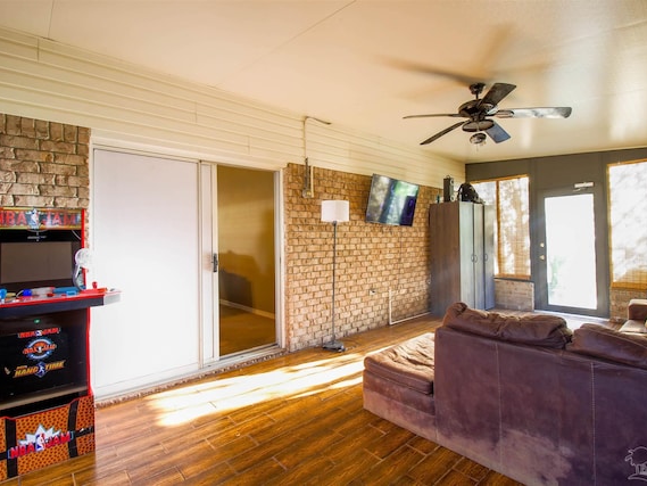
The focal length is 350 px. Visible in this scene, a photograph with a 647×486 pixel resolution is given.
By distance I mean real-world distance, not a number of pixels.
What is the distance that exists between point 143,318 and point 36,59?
225 cm

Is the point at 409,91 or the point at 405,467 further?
the point at 409,91

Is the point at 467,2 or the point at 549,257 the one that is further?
the point at 549,257

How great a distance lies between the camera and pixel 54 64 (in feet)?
8.97

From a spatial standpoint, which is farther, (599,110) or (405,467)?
(599,110)

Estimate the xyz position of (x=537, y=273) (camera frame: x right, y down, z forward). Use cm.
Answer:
(400, 57, 646)

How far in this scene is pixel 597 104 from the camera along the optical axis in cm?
389

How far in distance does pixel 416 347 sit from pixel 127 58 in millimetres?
3555

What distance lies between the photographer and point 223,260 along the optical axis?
23.1 feet

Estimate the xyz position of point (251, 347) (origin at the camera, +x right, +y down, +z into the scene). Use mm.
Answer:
(-888, 1297, 4301)

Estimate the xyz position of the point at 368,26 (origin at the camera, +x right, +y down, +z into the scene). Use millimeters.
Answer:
(332, -1575, 2526)

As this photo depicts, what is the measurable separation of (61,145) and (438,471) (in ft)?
11.6

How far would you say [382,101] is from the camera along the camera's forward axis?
157 inches

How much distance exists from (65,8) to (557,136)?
590cm

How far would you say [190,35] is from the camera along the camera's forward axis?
2.66 metres

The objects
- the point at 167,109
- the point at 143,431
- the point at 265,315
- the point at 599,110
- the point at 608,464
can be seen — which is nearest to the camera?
the point at 608,464

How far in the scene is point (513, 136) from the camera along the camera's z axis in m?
5.16

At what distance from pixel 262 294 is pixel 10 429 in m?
4.15

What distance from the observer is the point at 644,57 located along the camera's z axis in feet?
9.50

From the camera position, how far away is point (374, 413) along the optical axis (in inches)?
108

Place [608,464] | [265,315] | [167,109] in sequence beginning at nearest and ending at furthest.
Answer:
1. [608,464]
2. [167,109]
3. [265,315]

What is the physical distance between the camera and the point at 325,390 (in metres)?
3.20

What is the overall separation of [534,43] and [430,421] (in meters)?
2.96
